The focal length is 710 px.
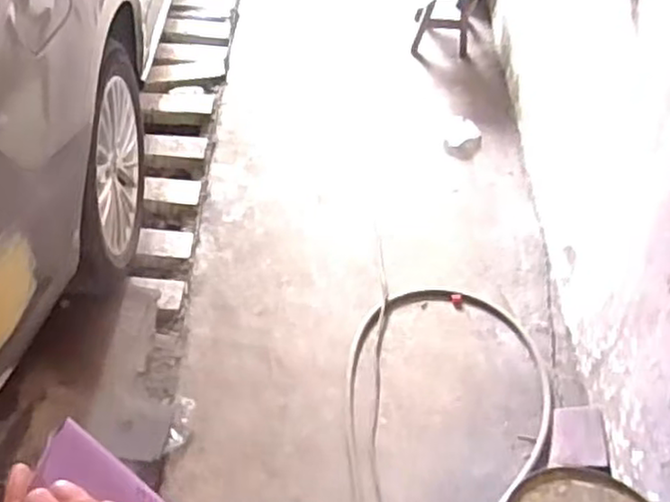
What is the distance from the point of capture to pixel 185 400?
1605mm

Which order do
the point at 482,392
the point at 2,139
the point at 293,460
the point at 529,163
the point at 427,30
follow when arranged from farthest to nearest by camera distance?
1. the point at 427,30
2. the point at 529,163
3. the point at 482,392
4. the point at 293,460
5. the point at 2,139

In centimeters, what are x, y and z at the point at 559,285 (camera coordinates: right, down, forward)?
(55.0, 9.4, 194.4)

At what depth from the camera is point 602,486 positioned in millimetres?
1217

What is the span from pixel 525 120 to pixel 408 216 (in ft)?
1.565

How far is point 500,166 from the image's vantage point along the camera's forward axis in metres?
2.315

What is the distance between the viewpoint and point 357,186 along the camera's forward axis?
7.482ft

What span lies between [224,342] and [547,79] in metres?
1.187

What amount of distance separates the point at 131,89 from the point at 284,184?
1.846 feet

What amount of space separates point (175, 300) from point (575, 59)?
1215mm

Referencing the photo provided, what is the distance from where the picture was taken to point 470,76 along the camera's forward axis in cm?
269.7

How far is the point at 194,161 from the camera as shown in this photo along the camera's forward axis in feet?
7.545

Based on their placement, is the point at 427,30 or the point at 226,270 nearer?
the point at 226,270

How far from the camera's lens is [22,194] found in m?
1.110

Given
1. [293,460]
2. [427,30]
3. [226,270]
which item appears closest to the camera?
[293,460]

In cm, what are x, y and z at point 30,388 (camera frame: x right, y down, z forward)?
(-72.2, 32.5, 157.8)

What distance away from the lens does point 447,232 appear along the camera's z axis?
215.9cm

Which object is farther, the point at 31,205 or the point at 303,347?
the point at 303,347

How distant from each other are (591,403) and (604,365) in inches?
3.82

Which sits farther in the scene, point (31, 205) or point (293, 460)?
point (293, 460)

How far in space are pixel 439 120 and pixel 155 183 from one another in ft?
3.261

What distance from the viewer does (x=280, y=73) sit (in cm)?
266.2

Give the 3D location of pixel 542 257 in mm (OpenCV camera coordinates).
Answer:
(535, 25, 2045)
